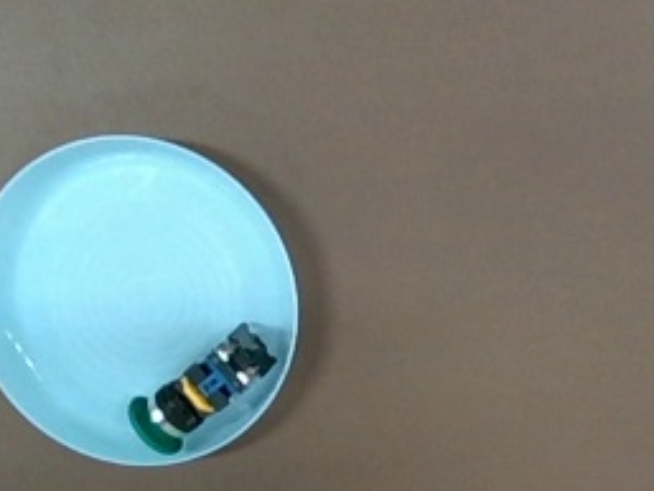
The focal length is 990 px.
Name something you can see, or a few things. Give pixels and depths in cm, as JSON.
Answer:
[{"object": "light-blue plate", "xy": [90, 276], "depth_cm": 58.7}]

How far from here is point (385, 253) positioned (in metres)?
0.551

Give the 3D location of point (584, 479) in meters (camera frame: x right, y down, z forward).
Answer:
(0.146, 0.134, 0.541)

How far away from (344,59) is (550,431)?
234 mm

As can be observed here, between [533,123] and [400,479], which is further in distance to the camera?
[400,479]

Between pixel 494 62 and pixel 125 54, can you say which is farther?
pixel 125 54

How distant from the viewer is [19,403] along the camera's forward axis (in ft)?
1.941

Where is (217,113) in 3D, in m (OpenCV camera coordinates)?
(-0.057, -0.071, 0.563)

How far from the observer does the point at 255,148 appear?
56.1 cm

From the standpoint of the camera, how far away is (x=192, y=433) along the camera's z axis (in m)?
0.574

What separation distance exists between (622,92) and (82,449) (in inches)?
14.17

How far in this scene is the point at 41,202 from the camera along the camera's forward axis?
23.04 inches

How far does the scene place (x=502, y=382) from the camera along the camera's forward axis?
545 millimetres

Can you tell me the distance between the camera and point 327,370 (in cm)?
56.6

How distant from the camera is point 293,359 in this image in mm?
569

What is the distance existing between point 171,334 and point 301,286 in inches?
3.15
